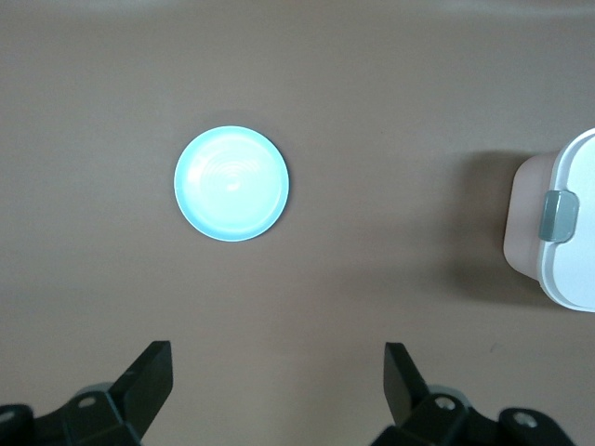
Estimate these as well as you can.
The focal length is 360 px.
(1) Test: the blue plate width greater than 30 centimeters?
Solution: no
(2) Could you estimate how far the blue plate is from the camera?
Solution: 59.5 centimeters
